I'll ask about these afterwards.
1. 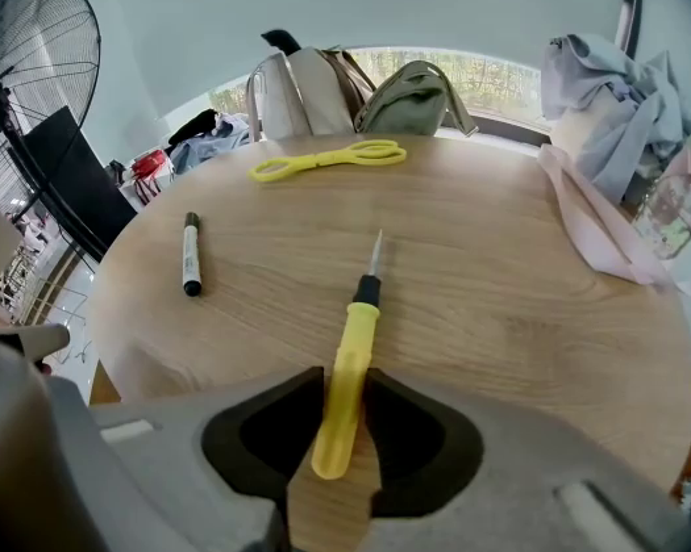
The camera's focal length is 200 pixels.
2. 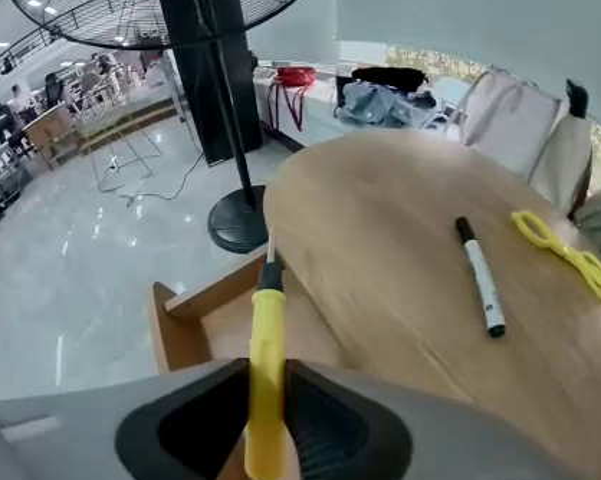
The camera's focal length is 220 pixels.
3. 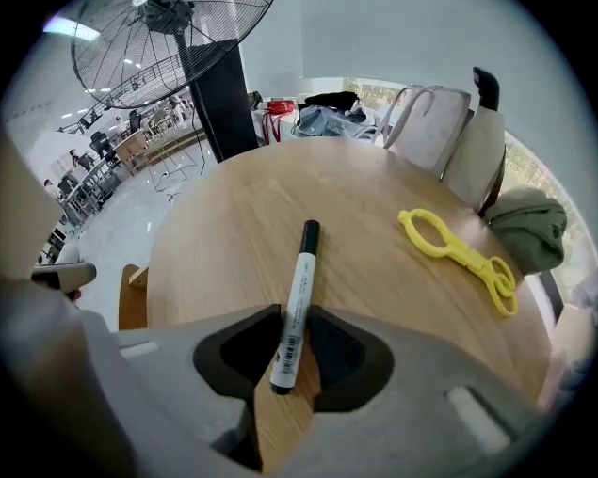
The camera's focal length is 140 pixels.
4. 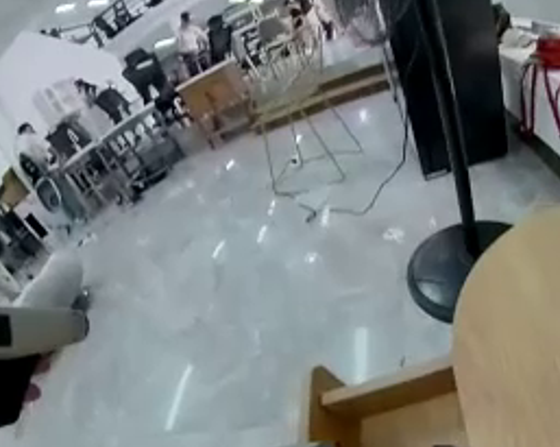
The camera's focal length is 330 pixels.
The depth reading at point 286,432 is 73.2 cm.
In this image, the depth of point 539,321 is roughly 22.0 cm.
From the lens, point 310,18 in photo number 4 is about 397.6 cm away.
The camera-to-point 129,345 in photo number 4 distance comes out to 144.7 cm.
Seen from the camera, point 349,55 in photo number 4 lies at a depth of 328.6 cm.
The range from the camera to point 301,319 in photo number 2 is 28.8 cm.
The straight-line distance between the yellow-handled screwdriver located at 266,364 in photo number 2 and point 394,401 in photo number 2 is 6.3 cm.
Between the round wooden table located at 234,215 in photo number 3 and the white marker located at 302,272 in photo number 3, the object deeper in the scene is the round wooden table.
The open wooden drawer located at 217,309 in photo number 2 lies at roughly 30.3 cm from the camera.
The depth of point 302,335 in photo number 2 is 27.4 cm.
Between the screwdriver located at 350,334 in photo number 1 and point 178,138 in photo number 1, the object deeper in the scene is point 178,138 in photo number 1.
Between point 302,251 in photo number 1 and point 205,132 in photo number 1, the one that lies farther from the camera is point 205,132 in photo number 1.
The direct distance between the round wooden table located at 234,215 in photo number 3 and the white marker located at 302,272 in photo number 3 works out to 11.6 cm.
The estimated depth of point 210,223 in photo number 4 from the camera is 206.2 cm.
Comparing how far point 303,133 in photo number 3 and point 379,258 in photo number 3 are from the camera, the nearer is point 379,258 in photo number 3.
